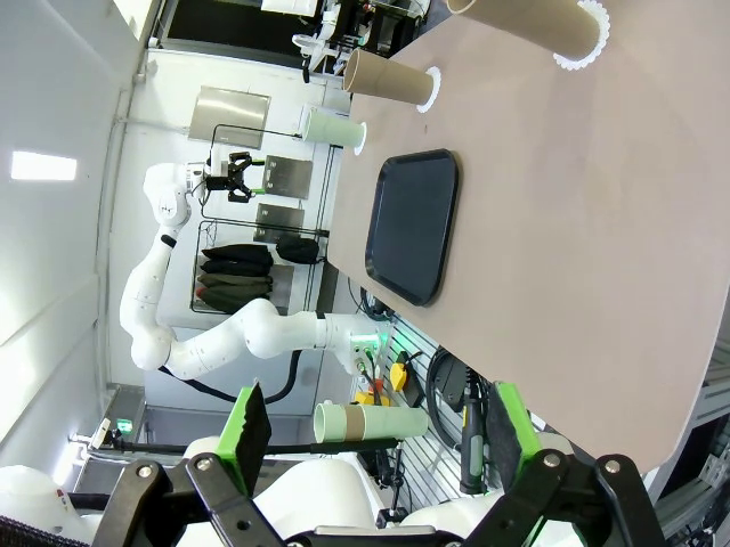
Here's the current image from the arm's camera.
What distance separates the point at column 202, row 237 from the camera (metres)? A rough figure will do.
4.3
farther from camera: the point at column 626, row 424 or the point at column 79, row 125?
point at column 79, row 125
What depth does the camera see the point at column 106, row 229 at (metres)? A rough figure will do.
3.9
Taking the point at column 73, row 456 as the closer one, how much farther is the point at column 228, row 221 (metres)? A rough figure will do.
1.4
